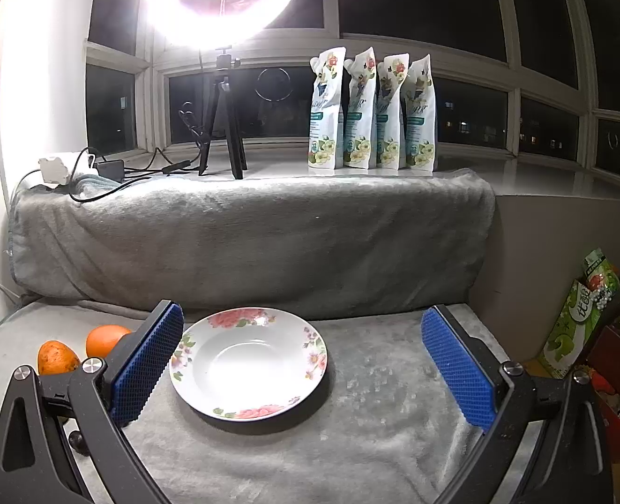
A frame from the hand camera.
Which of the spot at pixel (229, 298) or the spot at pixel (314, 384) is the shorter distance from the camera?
The spot at pixel (314, 384).
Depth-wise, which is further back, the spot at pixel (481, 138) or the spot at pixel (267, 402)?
The spot at pixel (481, 138).
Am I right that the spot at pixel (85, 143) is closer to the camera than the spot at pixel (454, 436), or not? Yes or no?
No.
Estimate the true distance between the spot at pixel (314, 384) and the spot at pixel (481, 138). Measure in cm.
129.4 centimetres.
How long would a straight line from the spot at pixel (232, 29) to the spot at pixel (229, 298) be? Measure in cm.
40.2 centimetres.
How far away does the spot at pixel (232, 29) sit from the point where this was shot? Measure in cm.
33.0 centimetres.
